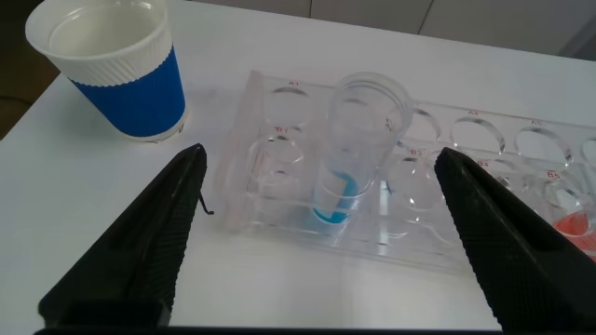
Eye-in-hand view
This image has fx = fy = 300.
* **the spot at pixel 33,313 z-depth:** 17.7 cm
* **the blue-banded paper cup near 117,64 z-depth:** 16.9 cm
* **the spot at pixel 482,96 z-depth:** 27.8 cm
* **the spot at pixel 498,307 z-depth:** 8.1 cm
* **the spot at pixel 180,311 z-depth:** 18.0 cm
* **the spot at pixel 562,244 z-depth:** 7.3 cm
